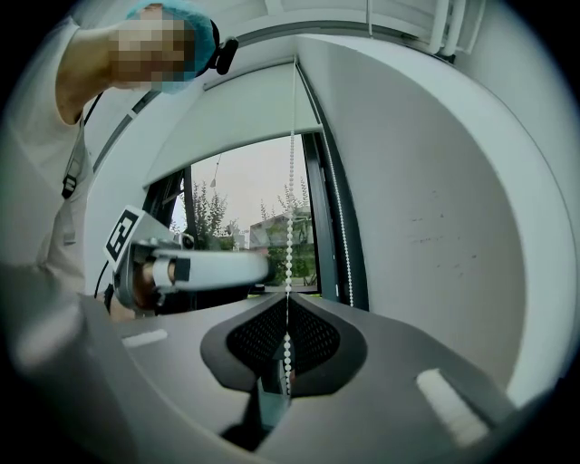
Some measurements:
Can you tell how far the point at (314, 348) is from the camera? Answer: around 68 mm
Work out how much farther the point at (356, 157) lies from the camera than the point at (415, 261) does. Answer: around 112 mm
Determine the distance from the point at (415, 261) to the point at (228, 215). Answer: around 656 mm
